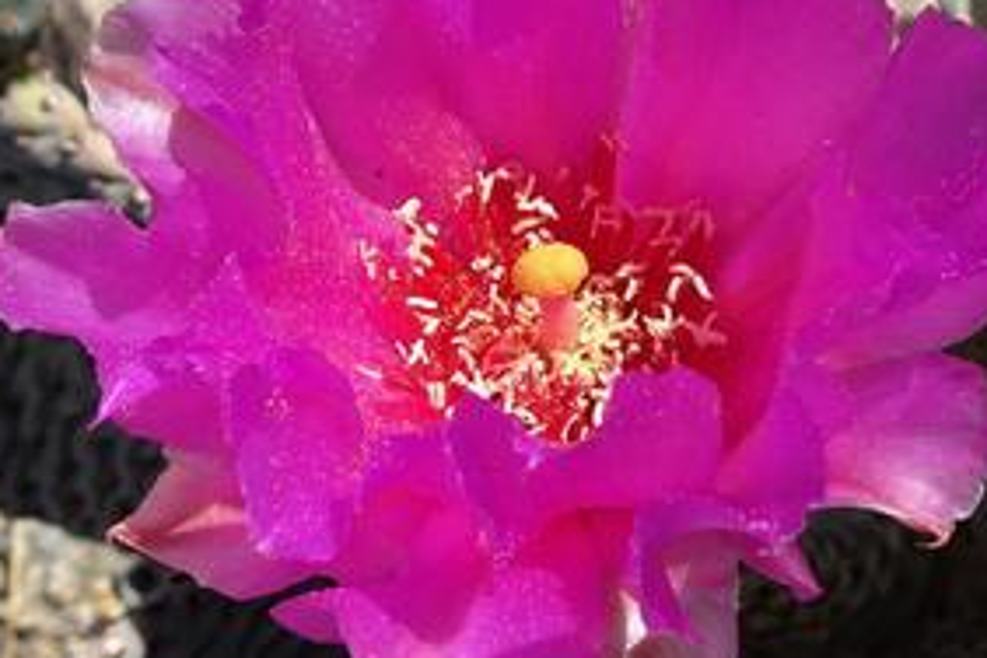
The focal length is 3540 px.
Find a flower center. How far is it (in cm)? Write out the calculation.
Position in the image: (537, 299)
Endpoints: (383, 302), (712, 295)
Size in pixels = sqrt((712 - 383)**2 + (302 - 295)**2) = 329 px
Real size ~ 2.4 cm
Distance = focal length * real size / size in pixels = 3540 * 2.4 / 329 = 25.8 cm
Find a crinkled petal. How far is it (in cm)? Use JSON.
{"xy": [747, 40], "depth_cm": 23.8}
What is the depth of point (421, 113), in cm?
24.9
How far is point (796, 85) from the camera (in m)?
0.24
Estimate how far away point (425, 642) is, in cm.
21.7
